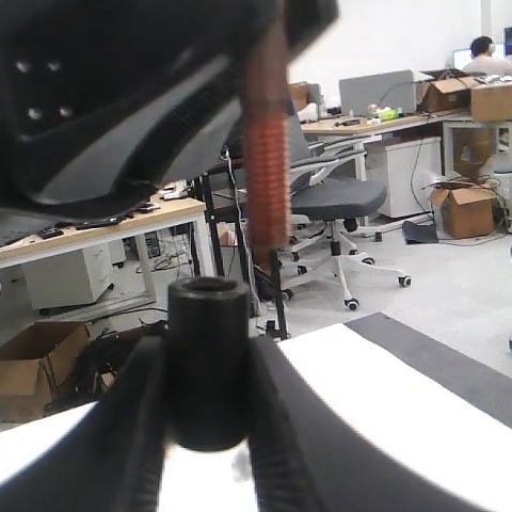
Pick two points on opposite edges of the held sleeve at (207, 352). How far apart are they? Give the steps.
True span ~ 3.6 cm
Edge pixels: (207, 276), (207, 451)
Span in the image = 451 - 276 = 175 px
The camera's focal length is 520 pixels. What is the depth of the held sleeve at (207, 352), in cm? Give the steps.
Distance from the camera = focal length * true span / span in the image = 520 * 3.6 / 175 = 10.7 cm
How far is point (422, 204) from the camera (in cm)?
347.7
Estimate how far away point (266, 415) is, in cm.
9.2
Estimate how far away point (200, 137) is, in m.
0.124
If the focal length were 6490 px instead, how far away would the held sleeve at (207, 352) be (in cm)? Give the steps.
Distance from the camera = focal length * true span / span in the image = 6490 * 3.6 / 175 = 133.5 cm
